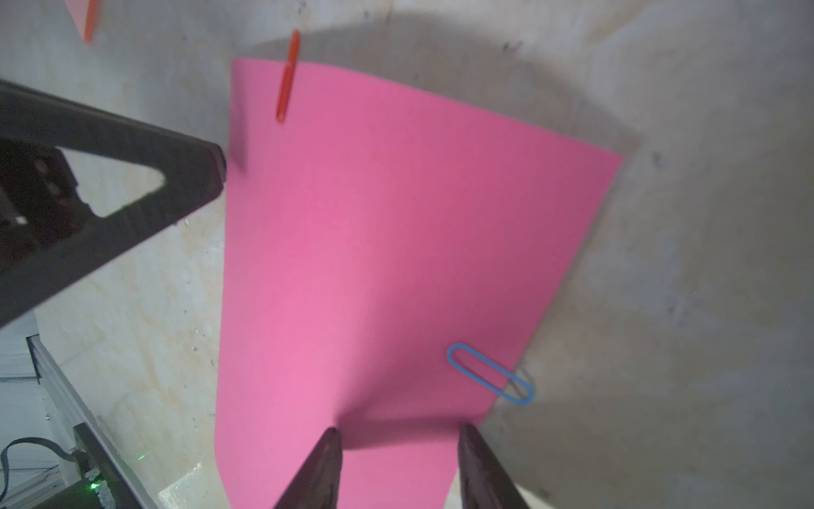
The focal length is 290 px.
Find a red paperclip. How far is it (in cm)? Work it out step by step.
Location: (295, 34)
Opposite edges: (278, 122), (297, 30)
Size in the image = √((297 − 278)² + (122 − 30)²) = 94 px
Physical size ≈ 2.8 cm
Distance = focal length × physical size ÷ size in the image = 290 × 2.8 ÷ 94 = 8.6 cm
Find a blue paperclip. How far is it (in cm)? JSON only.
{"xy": [459, 345], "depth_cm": 8.4}
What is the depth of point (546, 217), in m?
0.068
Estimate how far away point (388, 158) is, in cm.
7.8
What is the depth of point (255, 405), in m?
0.139
